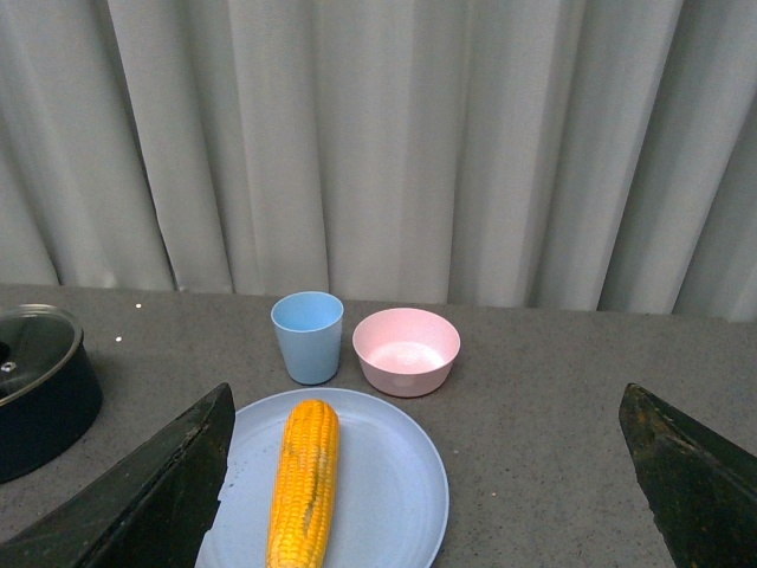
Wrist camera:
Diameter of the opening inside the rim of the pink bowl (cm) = 10.9 cm
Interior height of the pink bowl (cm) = 4.2 cm
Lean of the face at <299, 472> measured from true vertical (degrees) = 88 deg
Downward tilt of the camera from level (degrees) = 30 deg
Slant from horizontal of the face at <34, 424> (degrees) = 84 deg
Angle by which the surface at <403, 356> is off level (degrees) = 9 deg
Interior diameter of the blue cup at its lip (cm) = 6.9 cm
